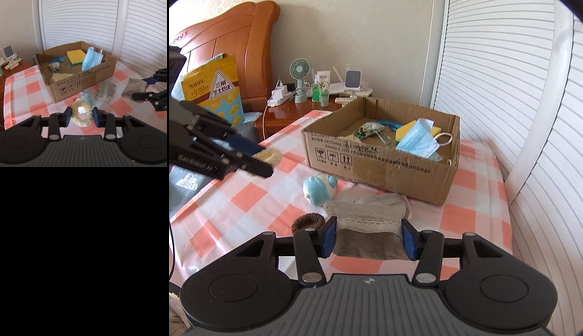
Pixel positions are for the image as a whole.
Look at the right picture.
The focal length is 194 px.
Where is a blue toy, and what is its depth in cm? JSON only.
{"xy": [319, 190], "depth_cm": 25.4}
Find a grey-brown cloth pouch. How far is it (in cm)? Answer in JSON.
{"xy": [370, 232], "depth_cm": 13.2}
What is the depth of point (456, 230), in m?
0.248
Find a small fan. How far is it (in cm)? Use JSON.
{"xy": [300, 77], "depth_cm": 73.8}
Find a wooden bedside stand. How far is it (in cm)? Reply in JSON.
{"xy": [282, 117], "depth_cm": 67.4}
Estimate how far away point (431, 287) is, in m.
0.055
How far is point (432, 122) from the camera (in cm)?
29.2
